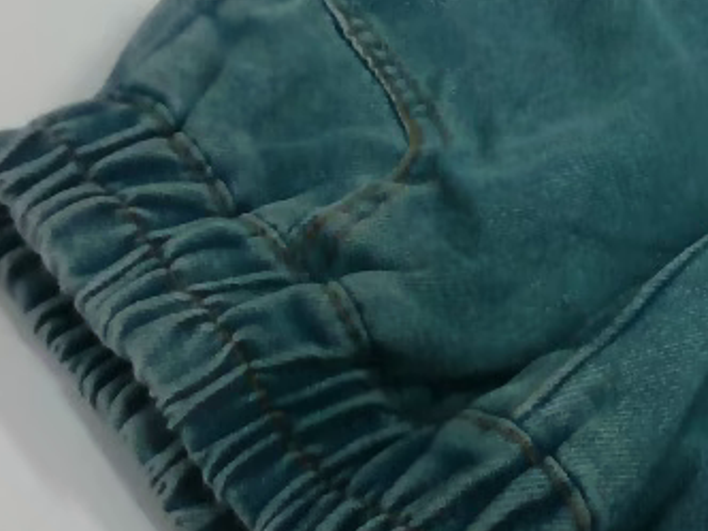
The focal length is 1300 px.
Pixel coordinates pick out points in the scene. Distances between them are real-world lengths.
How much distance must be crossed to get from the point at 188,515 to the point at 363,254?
0.237 feet

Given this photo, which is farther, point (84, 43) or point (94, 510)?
point (84, 43)

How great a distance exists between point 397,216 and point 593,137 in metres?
0.065

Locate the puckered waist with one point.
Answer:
(329,523)

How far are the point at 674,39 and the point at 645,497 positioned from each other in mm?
161

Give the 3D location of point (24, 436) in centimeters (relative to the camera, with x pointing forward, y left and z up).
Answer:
(28.3, 6.9, -3.6)

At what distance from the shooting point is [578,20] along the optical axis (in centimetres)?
37.5

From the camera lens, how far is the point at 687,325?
0.952 ft

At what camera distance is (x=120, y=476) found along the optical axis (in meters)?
0.281

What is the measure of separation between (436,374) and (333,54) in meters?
0.102

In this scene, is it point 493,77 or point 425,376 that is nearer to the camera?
point 425,376

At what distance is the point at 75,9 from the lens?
0.340m

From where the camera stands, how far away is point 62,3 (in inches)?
13.41

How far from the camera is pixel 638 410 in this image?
273 mm

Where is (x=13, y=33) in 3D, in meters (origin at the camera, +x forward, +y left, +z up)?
(0.330, 0.082, 0.057)

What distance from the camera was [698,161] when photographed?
347 mm

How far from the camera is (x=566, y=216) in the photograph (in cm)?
32.2
